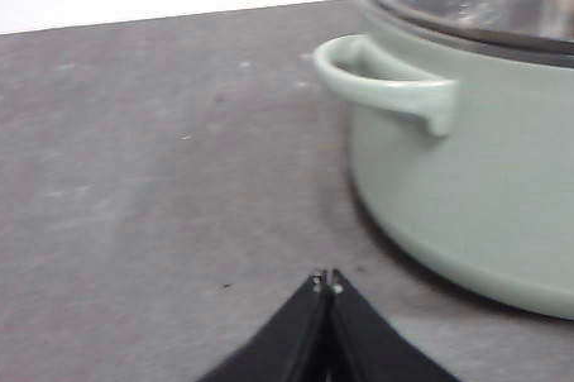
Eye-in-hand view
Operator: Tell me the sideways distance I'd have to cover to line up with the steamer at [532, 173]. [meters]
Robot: right 0.079 meters
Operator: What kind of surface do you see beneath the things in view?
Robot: A greyish-brown, speckled flat surface
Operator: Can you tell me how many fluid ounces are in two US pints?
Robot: There are 32 US fluid ounces in two US pints.
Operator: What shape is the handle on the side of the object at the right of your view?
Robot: It is a curved loop that sticks out from the side.
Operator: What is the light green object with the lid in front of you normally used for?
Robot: Cooking food
